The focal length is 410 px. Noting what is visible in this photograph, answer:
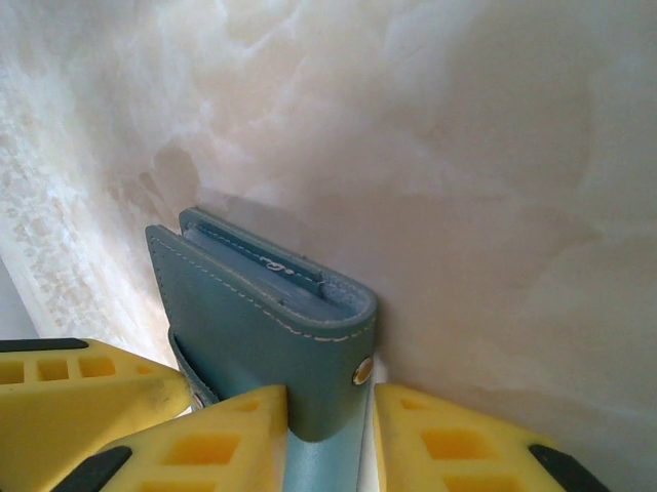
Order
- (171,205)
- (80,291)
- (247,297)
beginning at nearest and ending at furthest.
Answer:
(247,297)
(171,205)
(80,291)

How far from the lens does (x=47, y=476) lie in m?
0.12

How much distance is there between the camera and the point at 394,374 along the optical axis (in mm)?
92

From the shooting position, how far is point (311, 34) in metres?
0.07

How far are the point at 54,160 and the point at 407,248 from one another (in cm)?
20.5

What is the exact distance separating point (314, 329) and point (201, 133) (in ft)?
0.21

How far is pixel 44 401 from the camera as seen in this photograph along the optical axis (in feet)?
0.37

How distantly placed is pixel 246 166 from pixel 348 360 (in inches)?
2.06

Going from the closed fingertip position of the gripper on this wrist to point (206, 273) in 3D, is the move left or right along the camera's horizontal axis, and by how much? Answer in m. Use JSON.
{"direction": "left", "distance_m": 0.030}

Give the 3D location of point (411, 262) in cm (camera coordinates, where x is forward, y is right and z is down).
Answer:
(7.7, 1.6, 0.2)

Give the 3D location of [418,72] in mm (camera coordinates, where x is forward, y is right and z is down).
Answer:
(62, 14, -27)

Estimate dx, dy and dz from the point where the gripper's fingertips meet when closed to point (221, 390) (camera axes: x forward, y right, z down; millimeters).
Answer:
(25, -32, 6)

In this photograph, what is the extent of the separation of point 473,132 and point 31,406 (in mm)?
131

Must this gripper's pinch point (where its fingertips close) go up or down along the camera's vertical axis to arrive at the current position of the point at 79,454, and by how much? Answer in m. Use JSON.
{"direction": "down", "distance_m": 0.029}

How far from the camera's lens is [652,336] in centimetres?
5.4

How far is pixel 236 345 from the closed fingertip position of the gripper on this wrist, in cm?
2.7

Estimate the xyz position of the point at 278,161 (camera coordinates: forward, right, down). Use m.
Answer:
(0.091, -0.011, -0.020)

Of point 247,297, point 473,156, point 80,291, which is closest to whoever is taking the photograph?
point 473,156

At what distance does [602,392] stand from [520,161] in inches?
1.48

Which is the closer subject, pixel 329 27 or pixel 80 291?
pixel 329 27

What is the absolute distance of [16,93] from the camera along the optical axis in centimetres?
20.3

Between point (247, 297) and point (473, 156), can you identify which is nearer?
point (473, 156)

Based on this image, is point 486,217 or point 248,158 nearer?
point 486,217

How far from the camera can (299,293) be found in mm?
92

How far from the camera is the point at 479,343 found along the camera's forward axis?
2.88 inches

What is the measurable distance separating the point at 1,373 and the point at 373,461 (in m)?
0.11

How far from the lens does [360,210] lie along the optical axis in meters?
0.08
